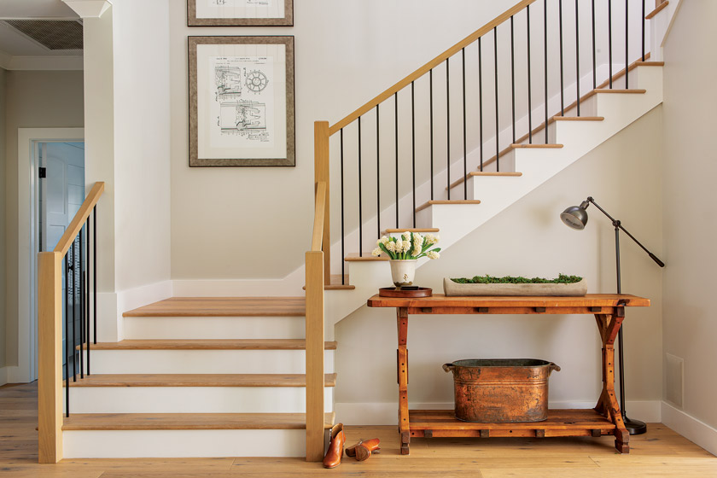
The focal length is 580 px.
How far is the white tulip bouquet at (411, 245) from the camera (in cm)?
316.6
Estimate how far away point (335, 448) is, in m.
2.81
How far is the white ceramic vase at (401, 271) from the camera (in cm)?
313.3
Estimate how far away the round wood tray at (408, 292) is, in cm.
308.8
